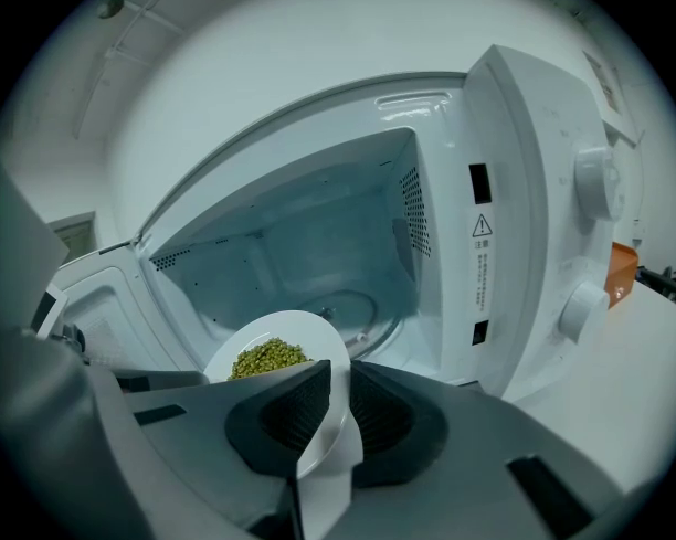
If you stretched a string from the point at (x=255, y=334) straight to the peas near (x=268, y=358), how long would it be?
32 mm

What's the as-the-crow-flies distance from the plate near (x=286, y=334) to the point at (x=404, y=163)?
172 mm

What's the depth to the plate near (x=286, y=334)?
145 mm

